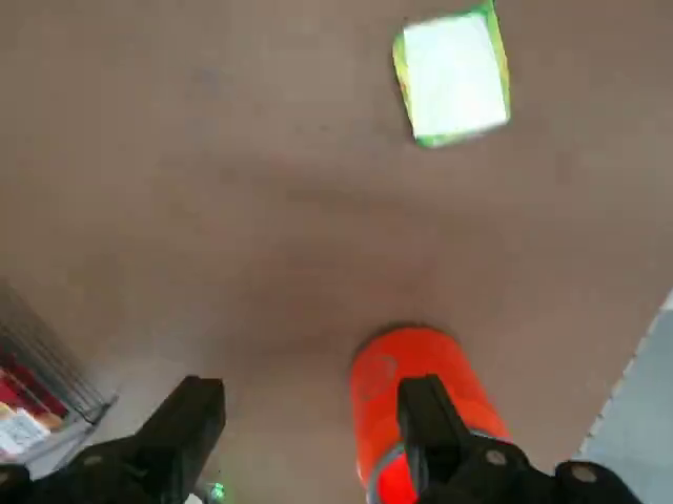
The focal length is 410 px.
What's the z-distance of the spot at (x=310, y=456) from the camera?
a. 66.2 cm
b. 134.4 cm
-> a
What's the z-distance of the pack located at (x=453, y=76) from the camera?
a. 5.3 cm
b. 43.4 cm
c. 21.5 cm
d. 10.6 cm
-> b
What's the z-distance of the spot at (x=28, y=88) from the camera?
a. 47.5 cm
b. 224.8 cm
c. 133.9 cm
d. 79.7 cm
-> a
